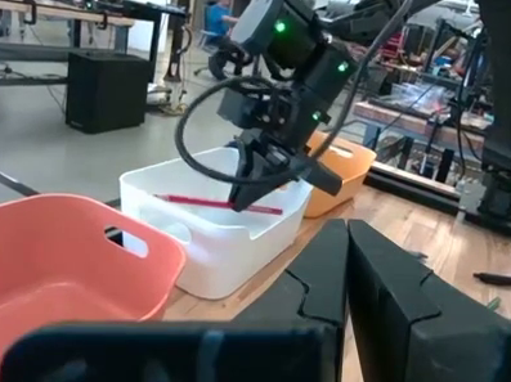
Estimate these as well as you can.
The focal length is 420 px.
| fingertip move to the white bin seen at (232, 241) (inches; positive means right and up and forward) | (-3.2, -4.9, 8.5) |
